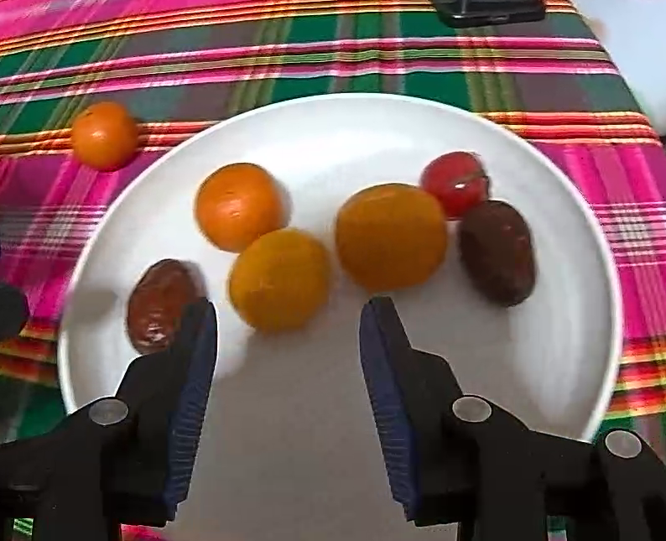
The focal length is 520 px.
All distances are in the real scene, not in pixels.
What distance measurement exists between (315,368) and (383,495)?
0.05 m

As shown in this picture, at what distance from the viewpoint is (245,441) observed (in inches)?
6.43

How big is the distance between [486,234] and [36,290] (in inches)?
7.58

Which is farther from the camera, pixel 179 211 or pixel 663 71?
pixel 663 71

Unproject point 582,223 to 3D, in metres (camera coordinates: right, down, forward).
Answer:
(0.090, -0.014, 0.170)

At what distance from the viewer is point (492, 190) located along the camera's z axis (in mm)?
199

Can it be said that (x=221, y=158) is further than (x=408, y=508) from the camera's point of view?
Yes

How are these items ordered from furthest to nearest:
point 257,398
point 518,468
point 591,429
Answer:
point 257,398, point 591,429, point 518,468

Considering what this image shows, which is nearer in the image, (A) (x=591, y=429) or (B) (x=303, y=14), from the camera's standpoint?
(A) (x=591, y=429)

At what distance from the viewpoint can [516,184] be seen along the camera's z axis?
19.4cm

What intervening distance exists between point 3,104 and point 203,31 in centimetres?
15.9

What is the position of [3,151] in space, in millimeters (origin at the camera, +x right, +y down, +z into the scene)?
(-207, -68, 271)

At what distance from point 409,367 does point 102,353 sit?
0.12 meters

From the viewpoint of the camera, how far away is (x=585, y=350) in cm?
15.5

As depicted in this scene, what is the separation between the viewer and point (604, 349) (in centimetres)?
14.5

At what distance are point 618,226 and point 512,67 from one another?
0.396 ft

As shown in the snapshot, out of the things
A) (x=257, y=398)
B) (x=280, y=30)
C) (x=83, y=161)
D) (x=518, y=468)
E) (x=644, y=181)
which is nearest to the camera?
(x=518, y=468)

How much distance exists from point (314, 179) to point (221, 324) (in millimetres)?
77

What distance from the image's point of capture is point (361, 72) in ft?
0.90

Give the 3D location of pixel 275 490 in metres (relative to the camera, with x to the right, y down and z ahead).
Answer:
(-0.016, 0.070, 0.152)

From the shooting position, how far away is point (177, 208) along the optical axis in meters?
0.21

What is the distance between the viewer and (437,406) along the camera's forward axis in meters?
0.09

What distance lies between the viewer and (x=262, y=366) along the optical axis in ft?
0.58
